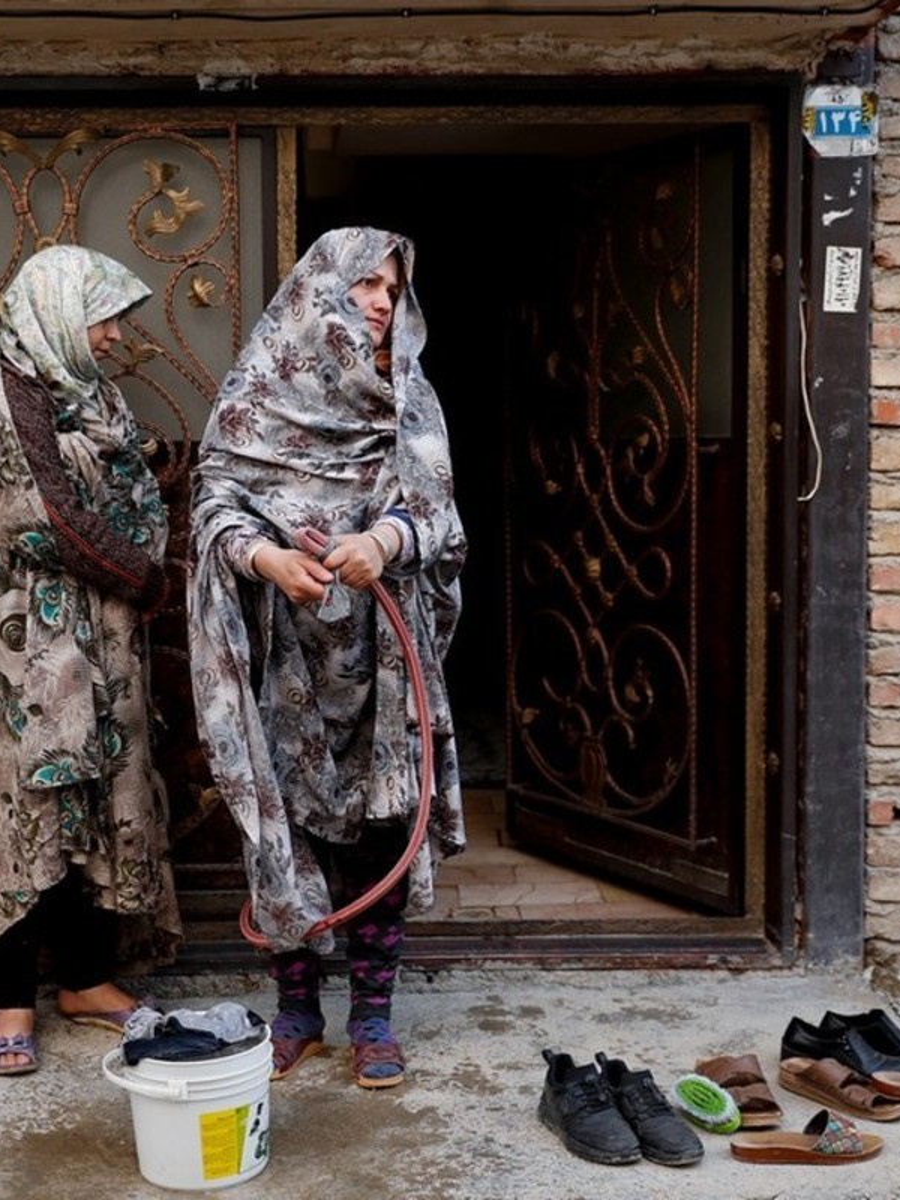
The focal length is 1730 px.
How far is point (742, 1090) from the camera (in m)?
3.834
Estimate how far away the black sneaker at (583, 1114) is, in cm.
369.3
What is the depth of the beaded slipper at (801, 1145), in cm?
360.0
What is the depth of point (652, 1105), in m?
3.680
